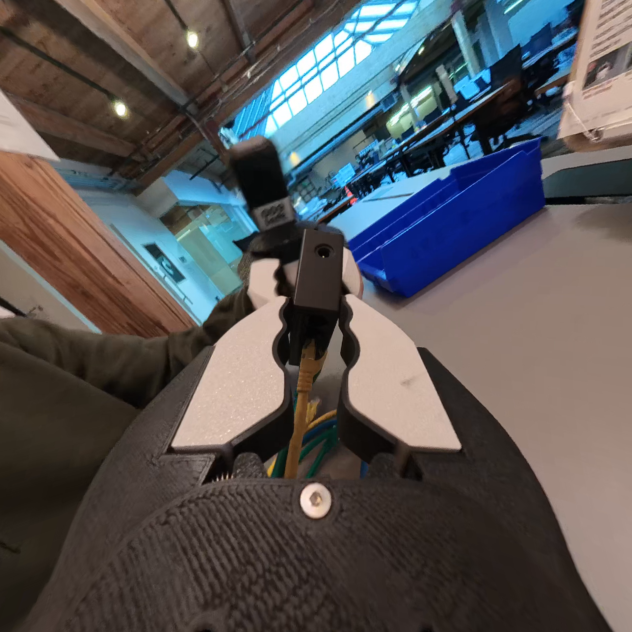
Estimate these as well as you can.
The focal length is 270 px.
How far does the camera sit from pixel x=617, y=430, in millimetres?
163 mm
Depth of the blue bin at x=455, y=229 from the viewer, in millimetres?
411 mm
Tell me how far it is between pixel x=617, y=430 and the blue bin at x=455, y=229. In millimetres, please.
323 mm
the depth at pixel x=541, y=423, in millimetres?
190 mm
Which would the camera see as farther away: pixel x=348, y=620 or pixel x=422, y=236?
pixel x=422, y=236
